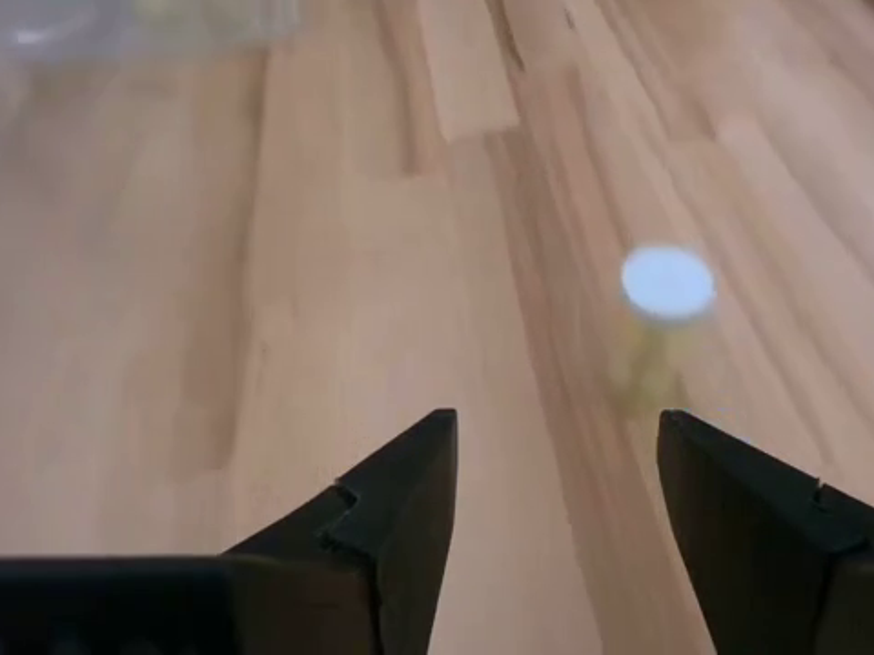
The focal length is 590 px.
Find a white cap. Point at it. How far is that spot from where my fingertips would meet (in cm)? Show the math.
Where the fingertips would meet: pixel (566, 432), depth ~ 10.9 cm
White cap: pixel (669, 282), depth ~ 16.5 cm
Forward = object depth - fingertip depth = 16.5 - 10.9 = 5.6 cm
Right of the fingertips ~ 3.4 cm
Down from the fingertips ~ -3.2 cm
Straight-line distance = sqrt(forward**2 + right**2 + down**2) = sqrt(5.6**2 + 3.4**2 + (-3.2)**2) = 7.3 cm
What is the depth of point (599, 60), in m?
0.337
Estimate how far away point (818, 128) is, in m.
0.297
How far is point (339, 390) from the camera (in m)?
0.219
